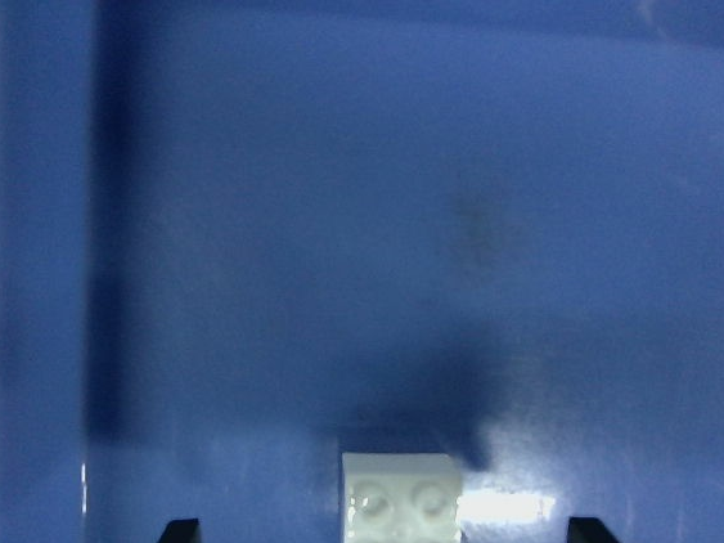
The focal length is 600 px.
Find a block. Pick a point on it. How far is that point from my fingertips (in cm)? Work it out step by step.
Where the fingertips would meet: pixel (386, 525), depth ≈ 16.0 cm
Block: pixel (401, 528), depth ≈ 16.0 cm
Ahead = object depth - fingertip depth = 16.0 - 16.0 = 0.0 cm
Right of the fingertips ≈ 0.4 cm
Down from the fingertips ≈ 0.1 cm
Distance = √(ahead² + right² + down²) = √(0.0² + 0.4² + 0.1²) = 0.4 cm
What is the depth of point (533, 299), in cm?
17.7
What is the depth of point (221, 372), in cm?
17.4
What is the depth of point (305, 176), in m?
0.17
